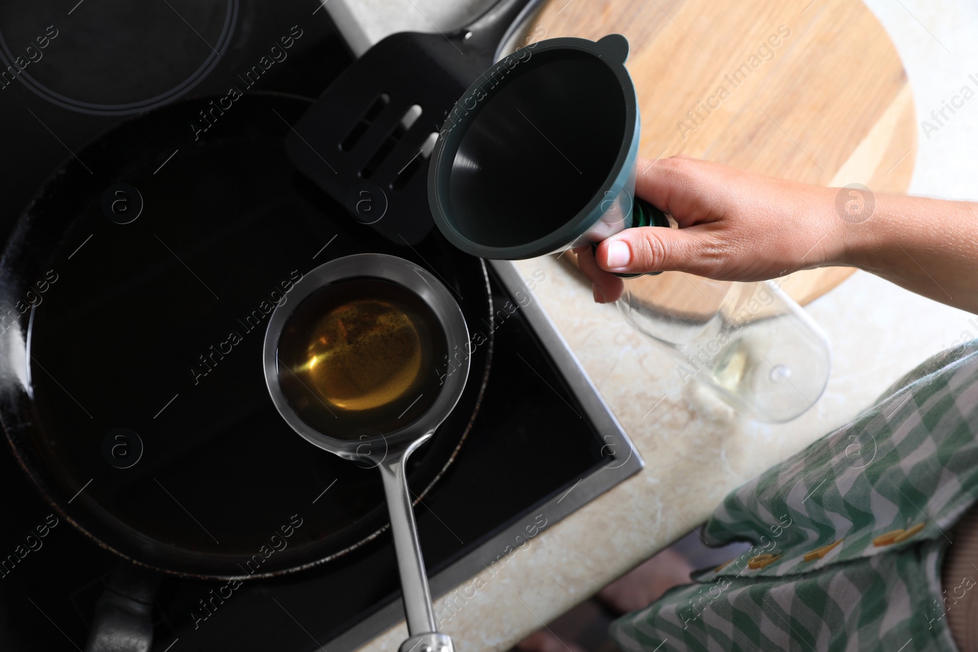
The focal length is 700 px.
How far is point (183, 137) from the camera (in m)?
0.475
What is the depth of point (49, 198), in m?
0.454
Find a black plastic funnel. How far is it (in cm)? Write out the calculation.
Location: (542, 153)
Opposite edges: (459, 247), (626, 40)
Span in pixels = √((626 - 459)² + (247 - 40)²) = 266 px
Physical span ≈ 12.5 cm
Depth = focal length · physical span / span in pixels = 700 · 12.5 / 266 = 32.9 cm
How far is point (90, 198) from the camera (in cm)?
46.8
